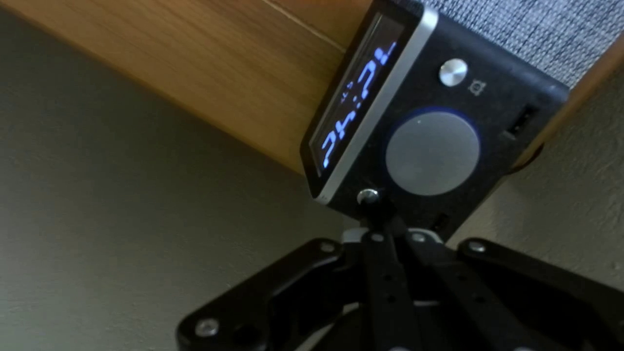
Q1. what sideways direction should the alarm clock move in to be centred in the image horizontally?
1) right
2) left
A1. 2)

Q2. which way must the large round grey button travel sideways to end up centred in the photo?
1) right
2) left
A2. 2)

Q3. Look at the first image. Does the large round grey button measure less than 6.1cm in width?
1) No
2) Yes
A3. 2)

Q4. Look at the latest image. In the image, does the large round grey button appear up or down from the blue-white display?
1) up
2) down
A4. 2)

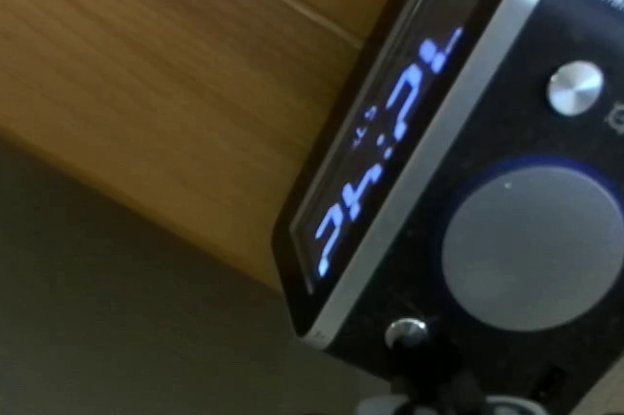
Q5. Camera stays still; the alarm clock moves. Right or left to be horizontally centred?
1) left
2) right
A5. 1)

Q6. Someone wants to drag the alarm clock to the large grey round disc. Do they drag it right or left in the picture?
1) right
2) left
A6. 1)

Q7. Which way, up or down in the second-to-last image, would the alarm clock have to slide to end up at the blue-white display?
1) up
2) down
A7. 1)

